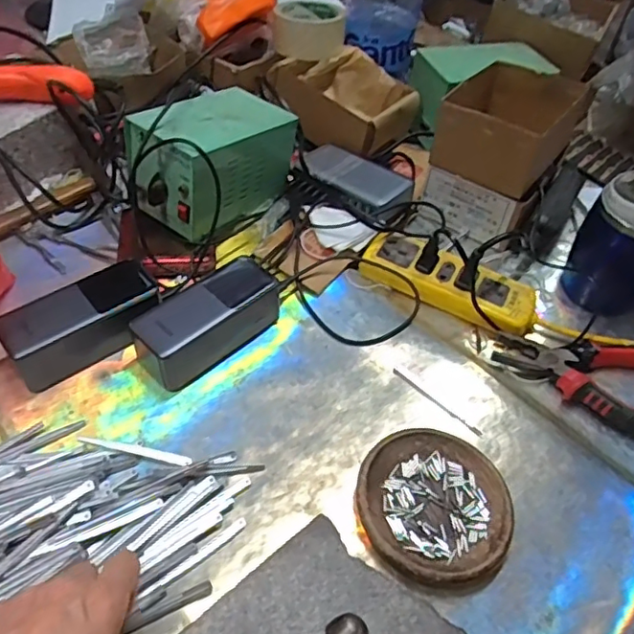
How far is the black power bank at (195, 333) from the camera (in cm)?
52.5
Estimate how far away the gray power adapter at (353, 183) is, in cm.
67.9
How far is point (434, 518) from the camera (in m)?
0.43
